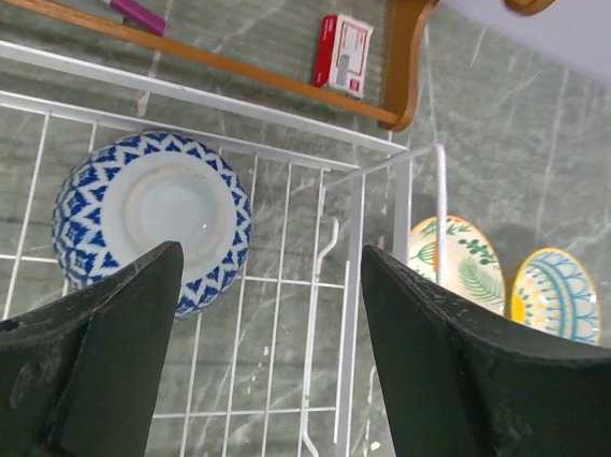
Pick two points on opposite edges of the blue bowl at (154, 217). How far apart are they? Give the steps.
Actual size ≈ 10.6 cm
Edges: (59, 192), (248, 245)
Apparent size = √((248 - 59)² + (245 - 192)²) = 196 px
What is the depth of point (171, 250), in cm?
13.4
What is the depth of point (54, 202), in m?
0.278
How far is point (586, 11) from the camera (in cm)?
44.7
